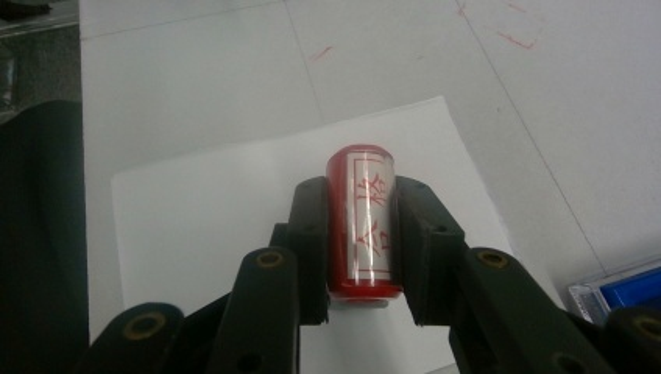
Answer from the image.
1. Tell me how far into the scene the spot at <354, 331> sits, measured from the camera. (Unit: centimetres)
12.4 cm.
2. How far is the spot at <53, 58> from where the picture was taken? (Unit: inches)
35.9 in.
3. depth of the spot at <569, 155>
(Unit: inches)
6.1 in.
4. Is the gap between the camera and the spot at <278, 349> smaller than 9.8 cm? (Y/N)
Y.
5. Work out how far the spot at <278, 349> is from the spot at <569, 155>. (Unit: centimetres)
16.3 cm.
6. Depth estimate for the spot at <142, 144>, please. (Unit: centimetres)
15.1 cm.
